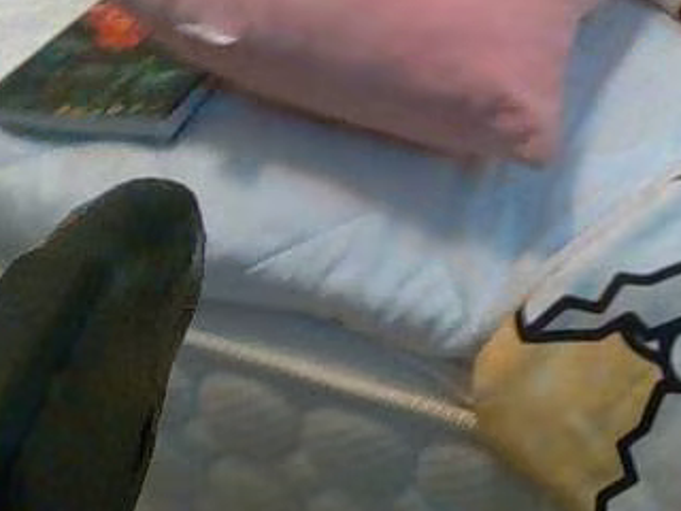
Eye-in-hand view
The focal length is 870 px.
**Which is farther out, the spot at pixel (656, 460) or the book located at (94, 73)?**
book located at (94, 73)

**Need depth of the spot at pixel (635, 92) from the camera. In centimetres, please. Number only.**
53.2

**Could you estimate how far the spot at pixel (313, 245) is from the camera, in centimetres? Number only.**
47.6

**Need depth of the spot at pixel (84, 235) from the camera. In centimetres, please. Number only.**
8.4

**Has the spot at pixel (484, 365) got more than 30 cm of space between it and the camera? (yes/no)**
yes

